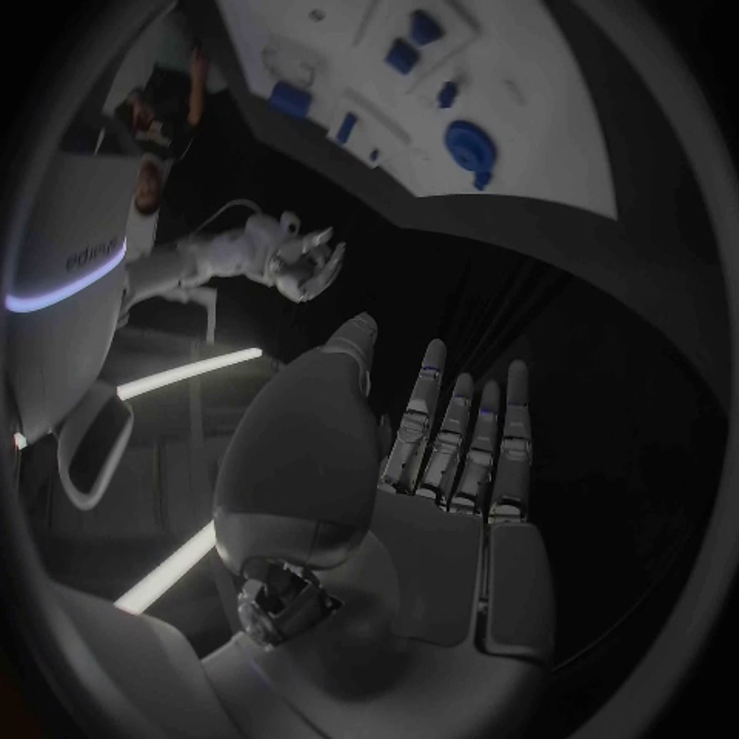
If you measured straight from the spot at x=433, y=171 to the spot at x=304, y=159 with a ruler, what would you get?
Roughly 449 millimetres.
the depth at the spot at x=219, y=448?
Roughly 2001 millimetres.
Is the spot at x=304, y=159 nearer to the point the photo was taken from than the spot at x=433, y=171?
No.
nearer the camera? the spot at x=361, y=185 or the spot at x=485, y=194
The spot at x=485, y=194.
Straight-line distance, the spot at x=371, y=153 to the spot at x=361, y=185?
Roughly 284 millimetres.
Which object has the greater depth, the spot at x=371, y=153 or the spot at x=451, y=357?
The spot at x=451, y=357.
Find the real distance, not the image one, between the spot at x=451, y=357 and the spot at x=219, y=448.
Roughly 2564 millimetres.
